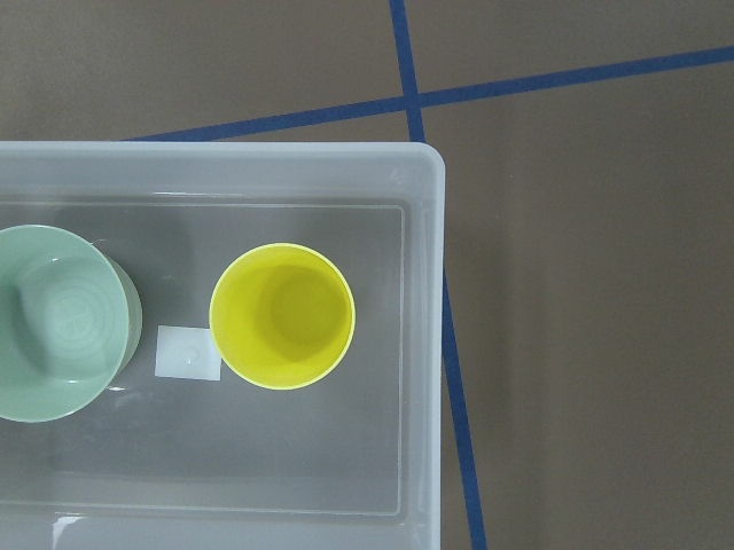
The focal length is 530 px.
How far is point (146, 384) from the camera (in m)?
0.36
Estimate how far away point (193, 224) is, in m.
0.37
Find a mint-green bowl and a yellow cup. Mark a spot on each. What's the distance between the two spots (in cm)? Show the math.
Mint-green bowl: at (53, 325), depth ≈ 36.6 cm
Yellow cup: at (282, 316), depth ≈ 35.6 cm
Gap across the image ≈ 16.0 cm
Depth gap = 36.6 - 35.6 = 1.0 cm
Distance = sqrt(gap across the image^2 + depth gap^2) = sqrt(16.0^2 + 1.0^2) = 16.0 cm
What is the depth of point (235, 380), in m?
0.36
